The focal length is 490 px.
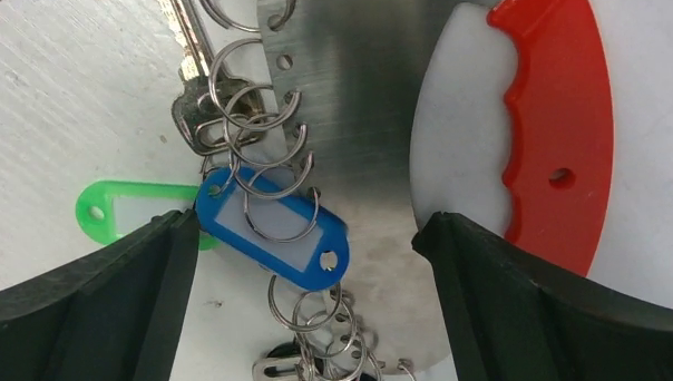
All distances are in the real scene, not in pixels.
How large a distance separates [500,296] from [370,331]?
3.48 inches

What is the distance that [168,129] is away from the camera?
5.44 inches

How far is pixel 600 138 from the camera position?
13.5cm

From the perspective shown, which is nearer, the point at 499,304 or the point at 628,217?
the point at 499,304

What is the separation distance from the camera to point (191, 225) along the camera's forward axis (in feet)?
0.469

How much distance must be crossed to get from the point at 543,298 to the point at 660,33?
0.085m

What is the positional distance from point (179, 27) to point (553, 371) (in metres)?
0.112

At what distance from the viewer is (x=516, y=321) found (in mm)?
89

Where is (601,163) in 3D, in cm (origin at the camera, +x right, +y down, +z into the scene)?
(7.5, -0.8, 13.8)

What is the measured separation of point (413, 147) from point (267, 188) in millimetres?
44

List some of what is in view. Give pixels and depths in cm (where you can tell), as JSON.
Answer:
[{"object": "keyring", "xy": [354, 61]}, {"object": "green tag", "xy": [115, 208], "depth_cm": 15.2}]

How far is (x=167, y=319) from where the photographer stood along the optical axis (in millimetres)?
124

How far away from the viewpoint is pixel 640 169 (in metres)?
0.142

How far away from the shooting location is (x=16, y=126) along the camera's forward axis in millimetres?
139

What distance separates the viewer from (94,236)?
158 millimetres

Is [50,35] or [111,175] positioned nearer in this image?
[50,35]

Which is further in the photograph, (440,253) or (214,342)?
(214,342)

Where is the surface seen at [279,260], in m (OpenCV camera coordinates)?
(-0.017, 0.021, 0.148)
